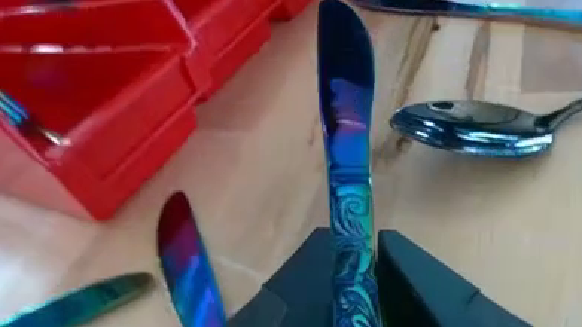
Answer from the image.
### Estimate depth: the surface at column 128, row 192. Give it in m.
Roughly 0.252 meters.

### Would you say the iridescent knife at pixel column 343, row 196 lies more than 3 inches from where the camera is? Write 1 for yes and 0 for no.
1

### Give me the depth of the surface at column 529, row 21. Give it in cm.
Roughly 26.1 centimeters.

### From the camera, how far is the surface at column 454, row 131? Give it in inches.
Roughly 7.1 inches.

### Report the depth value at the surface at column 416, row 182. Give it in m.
Roughly 0.198 meters.

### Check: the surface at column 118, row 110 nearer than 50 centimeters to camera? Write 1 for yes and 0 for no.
1

